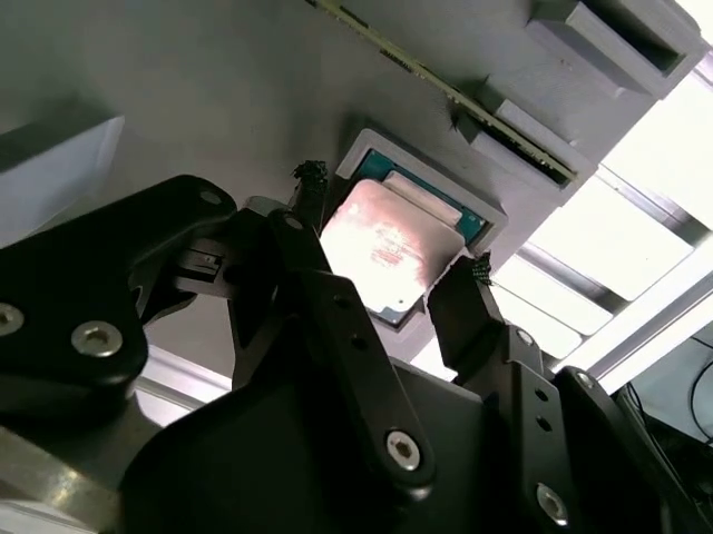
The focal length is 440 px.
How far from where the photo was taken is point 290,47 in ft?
0.433

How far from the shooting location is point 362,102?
0.140 metres

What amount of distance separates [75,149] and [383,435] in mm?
122

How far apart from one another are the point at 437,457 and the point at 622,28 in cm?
11.3

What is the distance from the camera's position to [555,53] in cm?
13.1

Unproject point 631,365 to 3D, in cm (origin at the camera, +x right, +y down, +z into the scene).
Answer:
(12.9, 4.7, 20.4)

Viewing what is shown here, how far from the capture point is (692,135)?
5.87 inches

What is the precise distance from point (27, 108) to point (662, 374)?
4.605ft

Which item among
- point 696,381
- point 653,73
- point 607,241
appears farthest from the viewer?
point 696,381

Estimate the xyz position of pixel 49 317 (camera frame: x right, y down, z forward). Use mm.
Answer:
(-43, 7, 61)

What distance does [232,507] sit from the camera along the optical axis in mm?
54

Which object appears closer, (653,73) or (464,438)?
(464,438)

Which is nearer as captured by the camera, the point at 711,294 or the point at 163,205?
the point at 163,205

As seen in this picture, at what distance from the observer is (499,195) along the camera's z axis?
6.04 inches

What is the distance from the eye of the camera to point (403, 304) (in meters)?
0.164

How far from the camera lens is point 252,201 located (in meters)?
0.120

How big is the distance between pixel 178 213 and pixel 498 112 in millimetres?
85

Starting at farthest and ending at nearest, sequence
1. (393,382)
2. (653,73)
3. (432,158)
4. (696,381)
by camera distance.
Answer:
(696,381), (432,158), (653,73), (393,382)

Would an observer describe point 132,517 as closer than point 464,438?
Yes

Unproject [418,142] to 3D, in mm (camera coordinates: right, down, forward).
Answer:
(21, -40, 146)

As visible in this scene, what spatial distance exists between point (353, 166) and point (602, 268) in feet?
0.372

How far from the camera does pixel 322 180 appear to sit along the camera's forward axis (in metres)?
0.136

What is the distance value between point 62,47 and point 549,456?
0.552 feet
